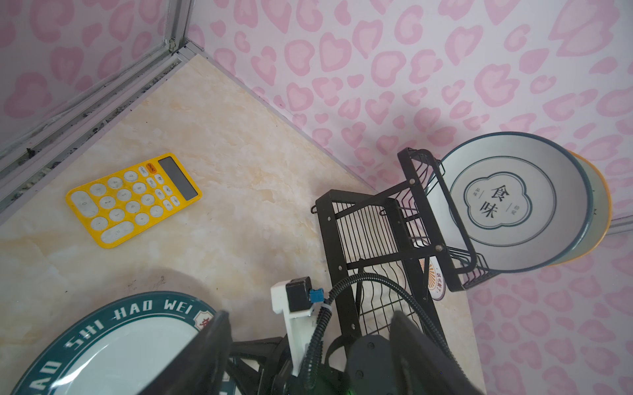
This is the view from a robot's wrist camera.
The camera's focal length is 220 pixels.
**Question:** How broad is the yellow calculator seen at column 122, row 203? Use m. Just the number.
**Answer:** 0.086

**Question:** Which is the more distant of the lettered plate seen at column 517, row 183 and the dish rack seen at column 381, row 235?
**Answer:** dish rack

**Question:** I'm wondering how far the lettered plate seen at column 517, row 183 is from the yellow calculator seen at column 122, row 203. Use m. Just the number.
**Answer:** 0.568

